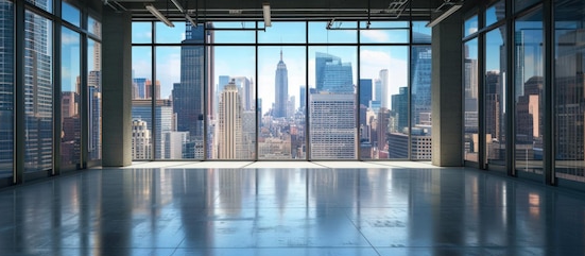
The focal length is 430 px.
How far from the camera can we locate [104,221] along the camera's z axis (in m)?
5.33

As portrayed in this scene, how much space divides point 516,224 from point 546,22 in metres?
5.45

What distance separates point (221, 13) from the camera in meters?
13.7

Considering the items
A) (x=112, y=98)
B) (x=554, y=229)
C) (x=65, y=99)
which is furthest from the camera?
(x=112, y=98)

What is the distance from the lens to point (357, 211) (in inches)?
236

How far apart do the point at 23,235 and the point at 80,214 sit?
1.19 meters

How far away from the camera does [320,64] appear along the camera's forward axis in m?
14.6

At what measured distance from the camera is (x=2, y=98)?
8.31m

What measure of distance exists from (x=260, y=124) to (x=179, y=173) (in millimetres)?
4285

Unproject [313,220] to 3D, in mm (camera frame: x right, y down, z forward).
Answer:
(261, 1140, 5371)

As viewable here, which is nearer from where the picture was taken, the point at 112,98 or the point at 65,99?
the point at 65,99

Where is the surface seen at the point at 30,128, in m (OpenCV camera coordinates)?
(-5.73, 0.00, 9.30)

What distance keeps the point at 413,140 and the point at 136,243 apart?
11.7 meters

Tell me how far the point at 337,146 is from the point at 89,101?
25.5 ft

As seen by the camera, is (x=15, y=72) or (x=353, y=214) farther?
(x=15, y=72)

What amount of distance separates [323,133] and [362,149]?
1.41m

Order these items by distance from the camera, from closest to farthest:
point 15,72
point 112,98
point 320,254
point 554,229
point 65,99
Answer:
point 320,254, point 554,229, point 15,72, point 65,99, point 112,98

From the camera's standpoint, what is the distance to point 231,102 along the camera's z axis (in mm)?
14560

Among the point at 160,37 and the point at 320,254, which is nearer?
the point at 320,254

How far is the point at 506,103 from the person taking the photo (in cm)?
1061

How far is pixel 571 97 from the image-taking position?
325 inches

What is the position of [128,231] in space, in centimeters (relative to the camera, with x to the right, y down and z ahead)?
(-184, 116, 483)

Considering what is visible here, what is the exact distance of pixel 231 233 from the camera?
15.5 feet
